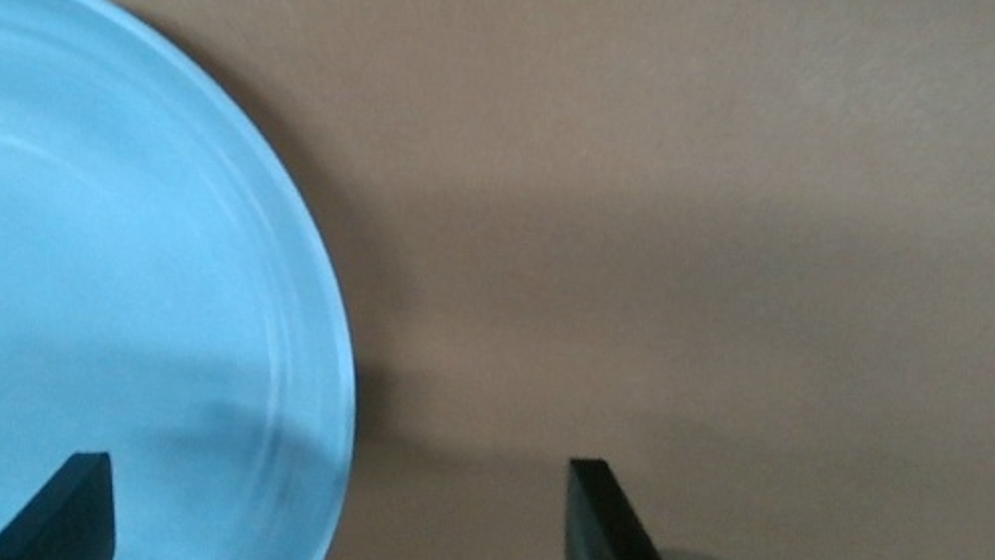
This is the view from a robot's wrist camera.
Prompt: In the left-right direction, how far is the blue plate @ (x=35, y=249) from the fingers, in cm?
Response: Left: 7.4 cm.

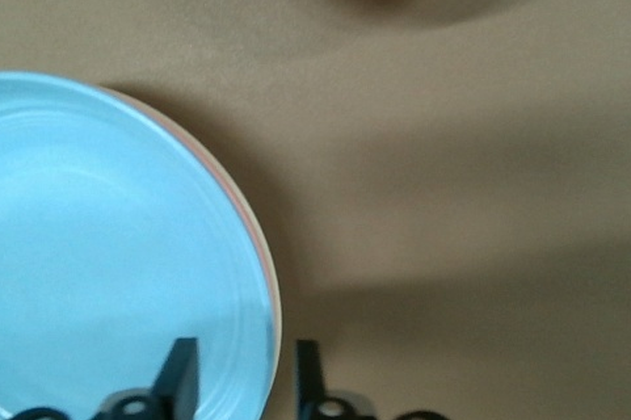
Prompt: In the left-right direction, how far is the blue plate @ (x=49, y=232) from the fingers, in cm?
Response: Left: 9.5 cm.

